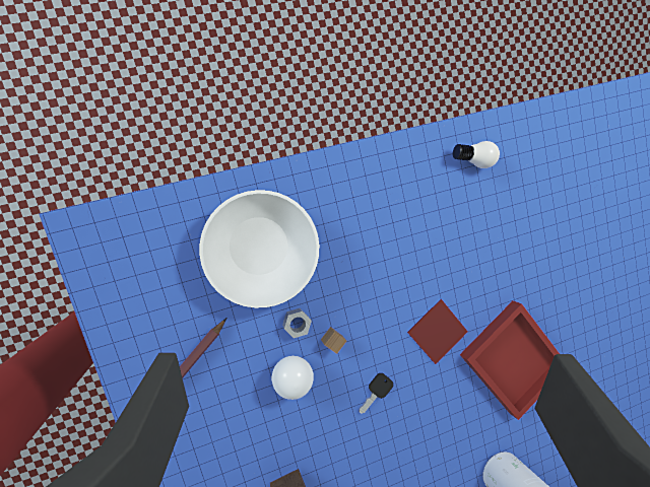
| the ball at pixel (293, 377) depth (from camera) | 0.386 metres |
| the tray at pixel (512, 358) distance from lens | 0.493 metres |
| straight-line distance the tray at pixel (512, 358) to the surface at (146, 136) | 1.174 metres |
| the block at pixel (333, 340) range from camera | 0.417 metres |
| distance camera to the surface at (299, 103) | 1.321 metres |
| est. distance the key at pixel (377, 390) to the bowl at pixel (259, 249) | 0.212 metres |
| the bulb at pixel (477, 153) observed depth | 0.427 metres |
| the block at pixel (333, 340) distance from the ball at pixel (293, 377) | 0.059 metres |
